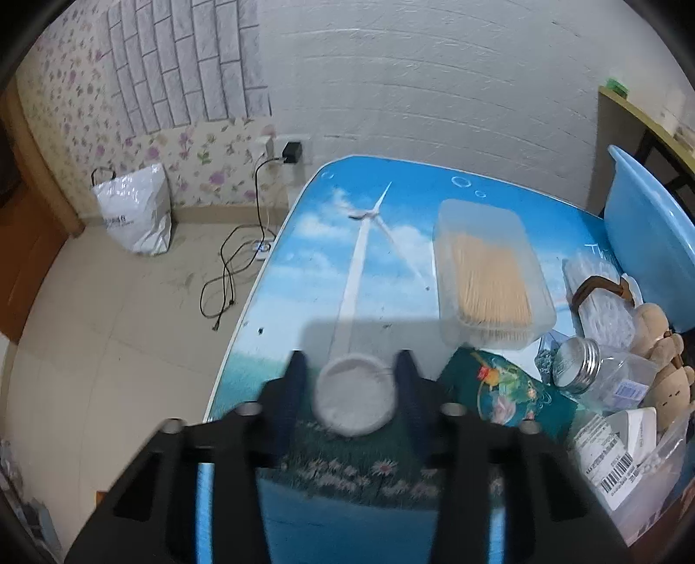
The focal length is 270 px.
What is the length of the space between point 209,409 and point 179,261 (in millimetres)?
972

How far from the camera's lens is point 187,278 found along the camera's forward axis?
83.2cm

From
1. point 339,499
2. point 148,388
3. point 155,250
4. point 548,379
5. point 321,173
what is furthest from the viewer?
point 155,250

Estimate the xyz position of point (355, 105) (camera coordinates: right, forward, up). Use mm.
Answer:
(14, 559, 472)

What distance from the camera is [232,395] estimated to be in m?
0.121

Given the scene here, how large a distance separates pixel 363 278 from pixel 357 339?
0.132 ft

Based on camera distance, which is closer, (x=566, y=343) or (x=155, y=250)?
(x=566, y=343)

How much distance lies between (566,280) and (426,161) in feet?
2.032

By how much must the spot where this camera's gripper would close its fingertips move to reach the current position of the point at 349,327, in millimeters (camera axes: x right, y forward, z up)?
(0, 14, 15)

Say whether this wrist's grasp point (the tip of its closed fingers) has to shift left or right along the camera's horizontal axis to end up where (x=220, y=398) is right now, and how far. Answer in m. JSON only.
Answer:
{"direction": "left", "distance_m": 0.068}

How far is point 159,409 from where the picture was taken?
578 millimetres

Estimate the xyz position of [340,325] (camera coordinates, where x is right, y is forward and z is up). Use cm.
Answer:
(-0.5, 14.5, -1.9)

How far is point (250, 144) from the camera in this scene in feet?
2.245

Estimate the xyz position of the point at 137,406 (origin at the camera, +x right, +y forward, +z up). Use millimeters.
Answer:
(-654, 569, -357)

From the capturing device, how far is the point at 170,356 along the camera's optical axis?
2.205 feet

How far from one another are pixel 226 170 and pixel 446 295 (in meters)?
0.892

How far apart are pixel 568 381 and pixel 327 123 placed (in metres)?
0.737

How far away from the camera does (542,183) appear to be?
620 millimetres

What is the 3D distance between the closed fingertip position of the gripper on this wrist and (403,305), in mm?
46

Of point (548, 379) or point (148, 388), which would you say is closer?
point (548, 379)

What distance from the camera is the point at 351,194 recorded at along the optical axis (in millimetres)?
214

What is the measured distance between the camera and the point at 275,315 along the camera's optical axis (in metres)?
0.148

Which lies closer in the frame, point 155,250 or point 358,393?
point 358,393

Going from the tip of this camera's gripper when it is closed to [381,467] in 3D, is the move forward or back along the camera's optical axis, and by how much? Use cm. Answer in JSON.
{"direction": "back", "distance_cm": 2.8}

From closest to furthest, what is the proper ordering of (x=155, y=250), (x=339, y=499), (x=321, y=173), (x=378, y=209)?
(x=339, y=499), (x=378, y=209), (x=321, y=173), (x=155, y=250)

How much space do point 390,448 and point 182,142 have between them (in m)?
0.994

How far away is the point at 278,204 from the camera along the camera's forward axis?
88.2 centimetres
